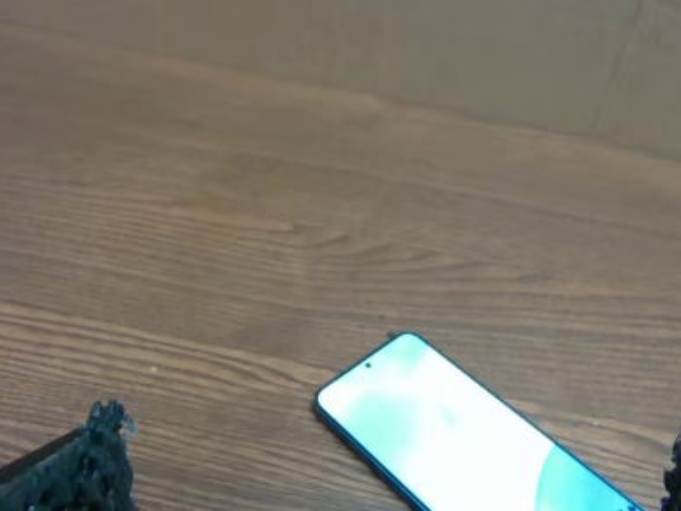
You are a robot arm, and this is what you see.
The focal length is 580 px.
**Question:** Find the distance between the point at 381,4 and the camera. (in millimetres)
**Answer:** Around 562 mm.

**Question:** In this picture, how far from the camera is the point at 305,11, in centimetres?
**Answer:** Around 58.3 cm.

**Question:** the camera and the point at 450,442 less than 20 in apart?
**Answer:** Yes.

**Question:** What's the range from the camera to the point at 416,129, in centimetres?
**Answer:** Around 55.8 cm.

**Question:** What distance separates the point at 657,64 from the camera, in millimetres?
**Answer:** Around 535 mm.

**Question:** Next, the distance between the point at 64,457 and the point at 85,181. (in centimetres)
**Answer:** Around 38.6 cm.

